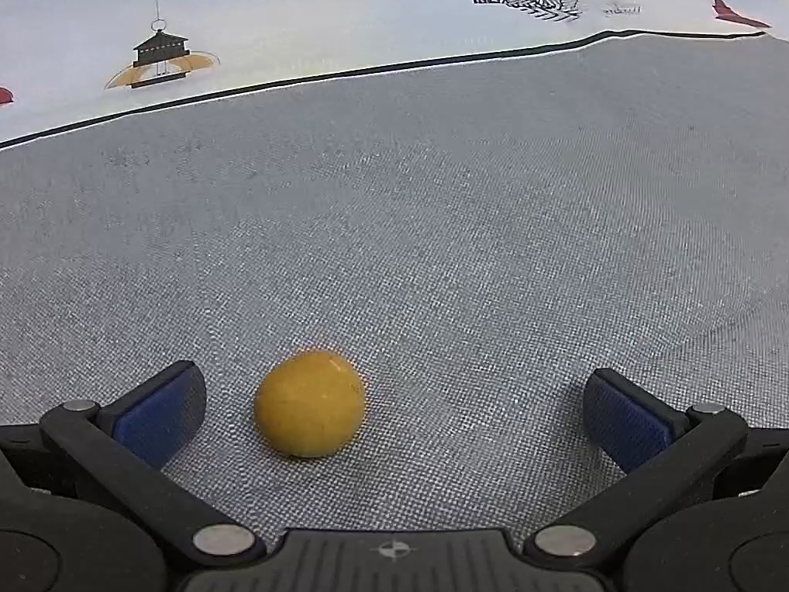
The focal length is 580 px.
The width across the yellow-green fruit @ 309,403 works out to 2.7 cm.
